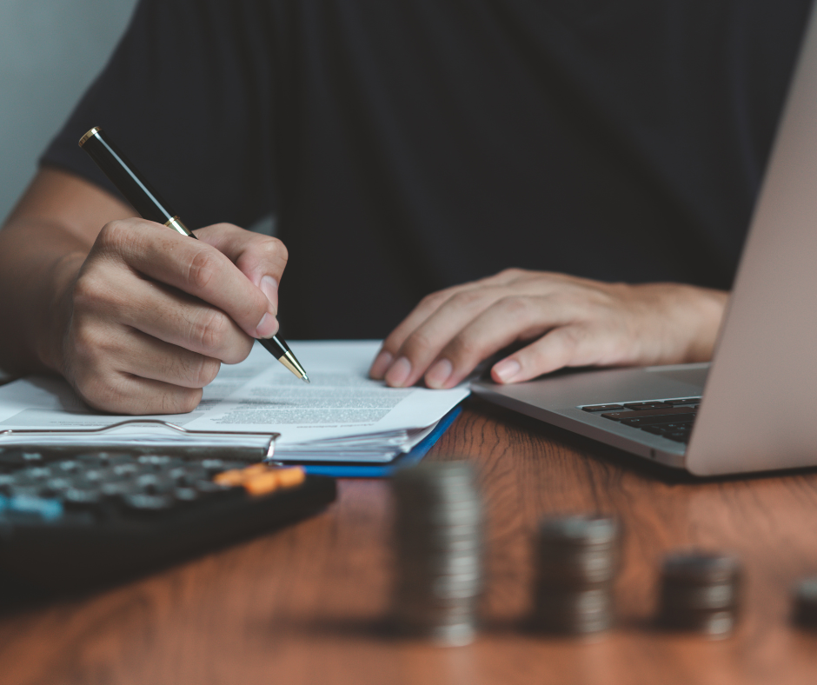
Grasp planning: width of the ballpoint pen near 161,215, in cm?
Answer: approx. 0.9 cm
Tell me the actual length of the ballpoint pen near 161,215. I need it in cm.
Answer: approx. 13.0 cm
